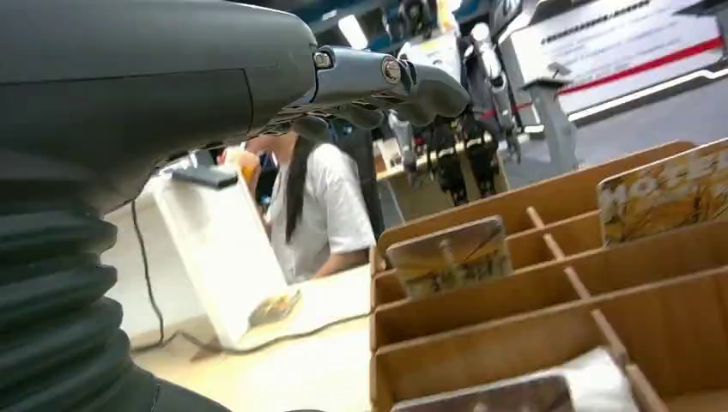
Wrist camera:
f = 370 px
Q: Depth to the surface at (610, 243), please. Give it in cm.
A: 16.1cm.
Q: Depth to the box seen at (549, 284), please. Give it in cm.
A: 16.6cm.
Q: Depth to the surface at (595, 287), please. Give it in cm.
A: 16.3cm.
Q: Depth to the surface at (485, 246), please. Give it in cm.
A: 16.4cm.
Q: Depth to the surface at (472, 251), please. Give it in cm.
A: 16.5cm.
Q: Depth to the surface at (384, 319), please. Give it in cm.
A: 18.2cm.
